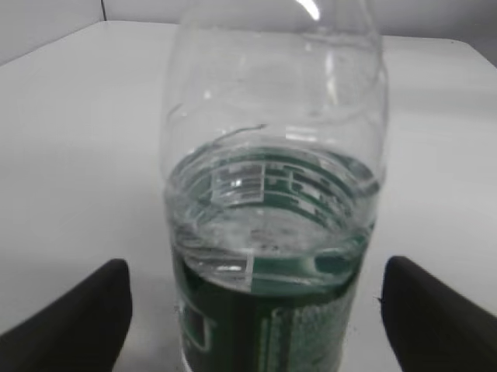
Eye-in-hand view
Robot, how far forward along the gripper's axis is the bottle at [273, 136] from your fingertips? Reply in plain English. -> Still 8.2 inches.
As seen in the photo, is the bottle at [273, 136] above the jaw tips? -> Yes.
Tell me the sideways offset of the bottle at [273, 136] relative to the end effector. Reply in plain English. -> It's 0.7 inches to the right.
